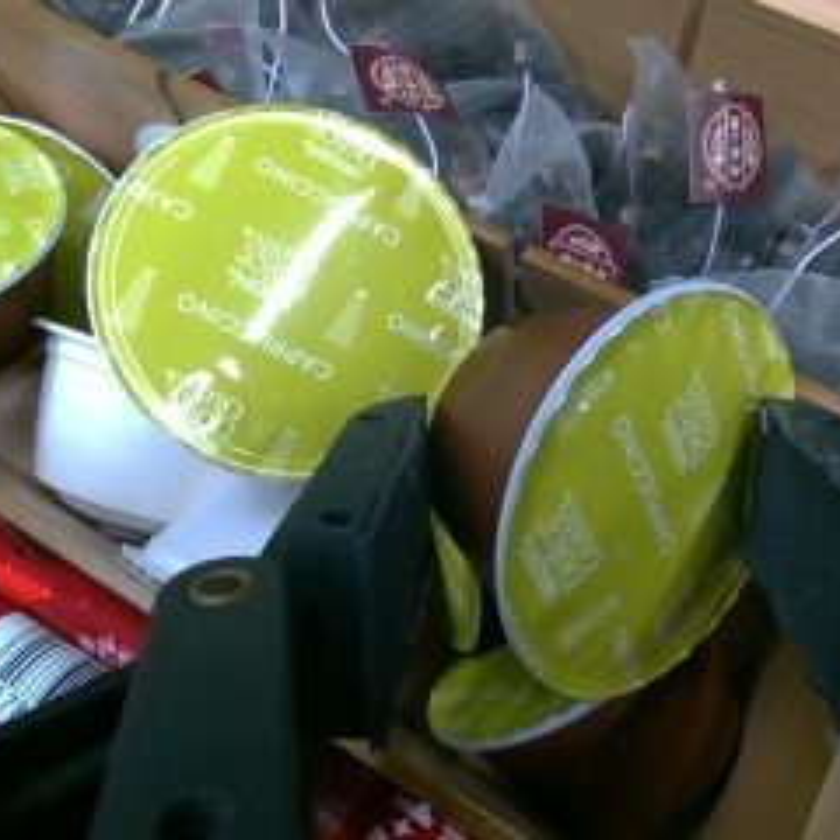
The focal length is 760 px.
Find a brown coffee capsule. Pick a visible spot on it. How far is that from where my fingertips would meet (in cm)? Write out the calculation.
Where the fingertips would meet: pixel (593, 470), depth ≈ 11.4 cm
Brown coffee capsule: pixel (628, 481), depth ≈ 8.5 cm
Forward = object depth - fingertip depth = 8.5 - 11.4 = -2.9 cm
Right of the fingertips ≈ 0.1 cm
Down from the fingertips ≈ -0.1 cm
Distance = √(forward² + right² + down²) = √((-2.9)² + 0.1² + (-0.1)²) = 2.9 cm
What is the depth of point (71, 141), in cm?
15.4
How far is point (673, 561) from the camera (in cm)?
9.0
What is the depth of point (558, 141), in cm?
13.9
